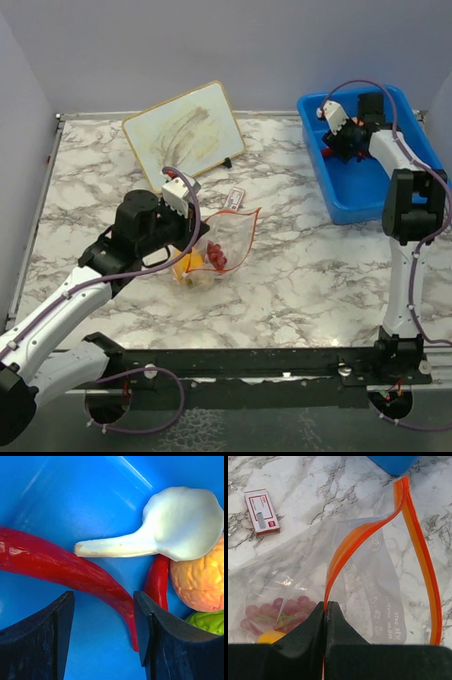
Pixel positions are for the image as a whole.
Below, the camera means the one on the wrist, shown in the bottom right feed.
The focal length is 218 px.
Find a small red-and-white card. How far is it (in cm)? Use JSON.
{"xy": [262, 511], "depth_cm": 33.7}
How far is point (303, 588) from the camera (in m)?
0.332
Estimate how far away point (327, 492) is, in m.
0.392
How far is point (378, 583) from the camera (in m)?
0.368
